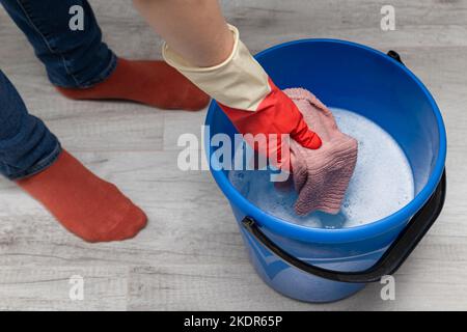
Question: Measured from the camera, is the orange sock at (x=144, y=86) farther than the blue plastic bucket? (Y/N)
Answer: Y

Question: Kindly provide the distance between the red rubber glove at (x=250, y=101) and the pink cloth at (x=323, y=161).
Answer: 0.14 metres

Question: What distance is the pink cloth from the camera at?
Answer: 1.23 metres

Question: Depth to the red rubber glove, please.
Answer: 1.14 metres

